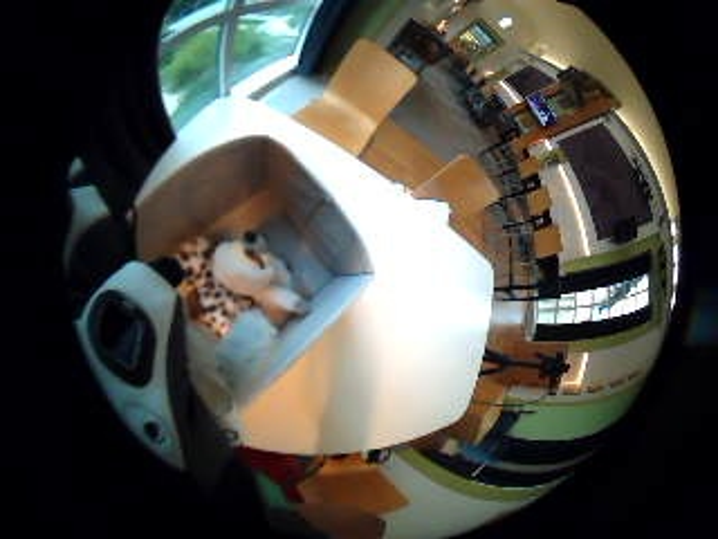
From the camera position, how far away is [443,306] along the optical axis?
18.79 inches

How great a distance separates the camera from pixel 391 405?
35.6 centimetres

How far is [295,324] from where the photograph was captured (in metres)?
0.236

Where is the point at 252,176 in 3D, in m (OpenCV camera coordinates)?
(-0.171, -0.126, 0.211)

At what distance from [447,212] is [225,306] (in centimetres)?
105.0

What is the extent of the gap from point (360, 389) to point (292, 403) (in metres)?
0.152

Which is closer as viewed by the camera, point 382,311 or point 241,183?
point 241,183

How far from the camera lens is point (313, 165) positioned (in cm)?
34.9

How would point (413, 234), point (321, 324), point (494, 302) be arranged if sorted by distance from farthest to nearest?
point (494, 302) → point (413, 234) → point (321, 324)

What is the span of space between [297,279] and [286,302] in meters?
0.082

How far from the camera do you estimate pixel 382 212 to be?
42.1cm

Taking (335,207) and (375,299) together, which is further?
(375,299)

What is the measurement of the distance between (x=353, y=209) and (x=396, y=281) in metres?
0.201

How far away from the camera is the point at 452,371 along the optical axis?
1.542ft

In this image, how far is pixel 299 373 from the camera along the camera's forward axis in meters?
0.278

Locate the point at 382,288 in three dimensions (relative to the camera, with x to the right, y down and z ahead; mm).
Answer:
(42, 69, 391)

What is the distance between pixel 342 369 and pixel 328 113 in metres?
1.068

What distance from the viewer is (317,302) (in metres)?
0.266

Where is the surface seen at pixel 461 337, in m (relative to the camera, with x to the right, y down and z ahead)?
(0.336, 0.275, 0.505)

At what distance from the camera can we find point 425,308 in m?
0.443

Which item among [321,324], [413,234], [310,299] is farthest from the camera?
[413,234]

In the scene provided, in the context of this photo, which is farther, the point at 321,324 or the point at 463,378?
the point at 463,378

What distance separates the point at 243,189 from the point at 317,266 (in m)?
0.192
